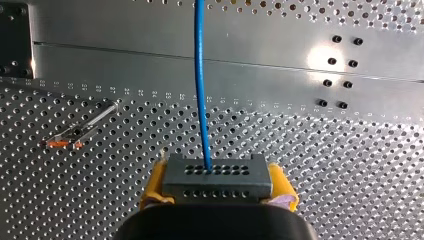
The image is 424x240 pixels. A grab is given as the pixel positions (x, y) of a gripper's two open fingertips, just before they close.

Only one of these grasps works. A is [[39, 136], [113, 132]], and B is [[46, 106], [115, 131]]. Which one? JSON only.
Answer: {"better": "A", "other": "slips"}

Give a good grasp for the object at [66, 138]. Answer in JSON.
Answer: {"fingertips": [[40, 133], [111, 134]]}

